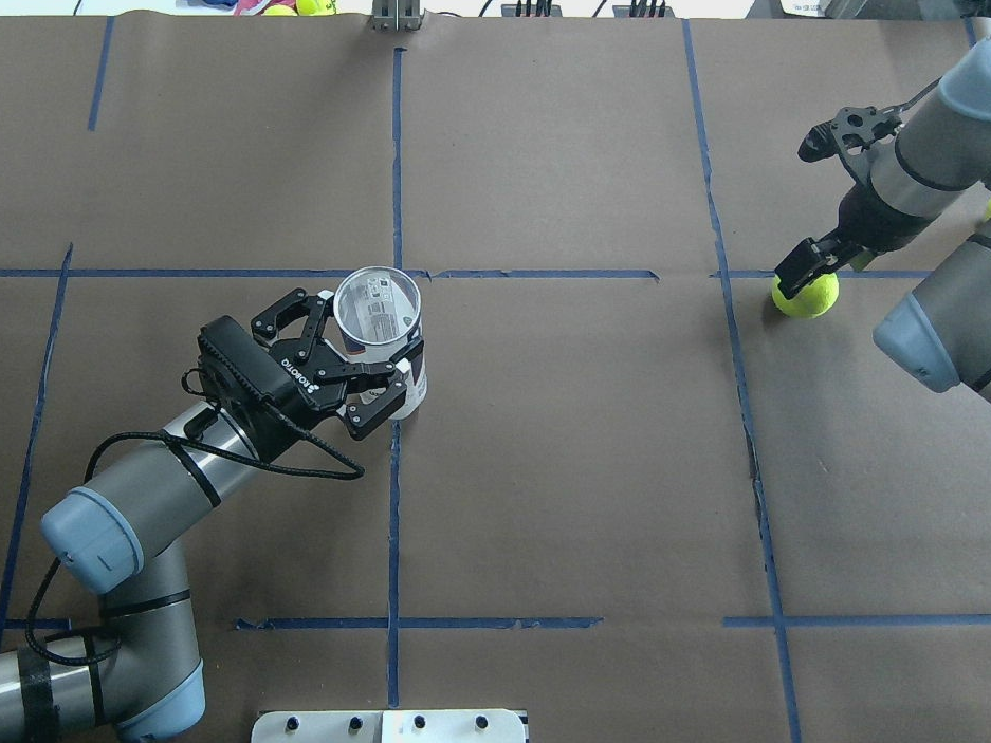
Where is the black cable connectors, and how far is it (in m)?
(647, 3), 1.124 m
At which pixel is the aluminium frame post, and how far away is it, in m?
(395, 4), 0.991 m
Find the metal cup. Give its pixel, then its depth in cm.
(841, 0), 107.2 cm
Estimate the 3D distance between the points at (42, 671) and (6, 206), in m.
0.606
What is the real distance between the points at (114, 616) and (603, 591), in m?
0.471
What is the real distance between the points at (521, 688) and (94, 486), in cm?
45.8
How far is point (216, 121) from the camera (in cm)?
97.6
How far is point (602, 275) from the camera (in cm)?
89.8
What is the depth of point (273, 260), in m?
0.901
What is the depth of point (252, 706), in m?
0.728
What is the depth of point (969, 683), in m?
0.741
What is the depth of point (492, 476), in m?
0.811
